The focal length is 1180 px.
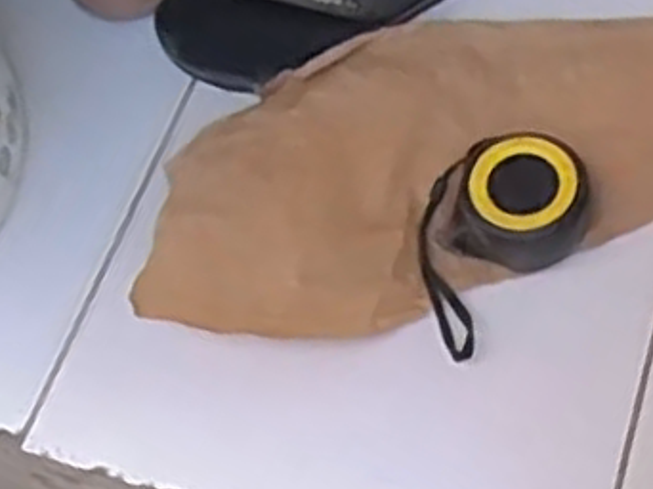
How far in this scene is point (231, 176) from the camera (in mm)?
642

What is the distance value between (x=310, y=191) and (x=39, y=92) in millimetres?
187

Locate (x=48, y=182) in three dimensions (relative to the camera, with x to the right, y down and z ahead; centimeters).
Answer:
(-15.6, -3.5, 69.9)

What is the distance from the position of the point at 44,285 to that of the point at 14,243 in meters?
0.031

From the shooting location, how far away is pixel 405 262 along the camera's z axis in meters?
0.641

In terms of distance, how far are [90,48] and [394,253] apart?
0.232m

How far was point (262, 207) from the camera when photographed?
2.093 feet

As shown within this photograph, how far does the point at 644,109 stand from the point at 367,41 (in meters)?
0.164

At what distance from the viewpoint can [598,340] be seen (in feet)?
2.017

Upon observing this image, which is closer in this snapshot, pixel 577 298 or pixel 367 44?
pixel 577 298

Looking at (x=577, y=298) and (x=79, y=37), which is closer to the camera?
(x=577, y=298)

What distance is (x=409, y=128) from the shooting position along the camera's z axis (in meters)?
0.667

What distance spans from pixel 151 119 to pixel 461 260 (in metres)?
0.204

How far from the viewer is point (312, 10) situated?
2.238ft

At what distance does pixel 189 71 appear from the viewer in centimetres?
71.3

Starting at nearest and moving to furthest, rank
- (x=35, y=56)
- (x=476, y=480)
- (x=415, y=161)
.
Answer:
(x=476, y=480), (x=415, y=161), (x=35, y=56)

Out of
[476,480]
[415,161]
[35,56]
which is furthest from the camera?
[35,56]

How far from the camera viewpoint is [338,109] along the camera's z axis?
0.665 m

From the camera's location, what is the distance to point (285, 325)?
0.619 m

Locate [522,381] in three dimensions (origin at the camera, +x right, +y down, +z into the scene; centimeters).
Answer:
(10.2, 7.2, 61.4)

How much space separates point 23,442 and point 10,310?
0.077 meters

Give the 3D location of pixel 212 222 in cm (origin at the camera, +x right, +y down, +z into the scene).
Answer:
(-5.8, -1.2, 62.9)

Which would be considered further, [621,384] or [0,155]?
[0,155]
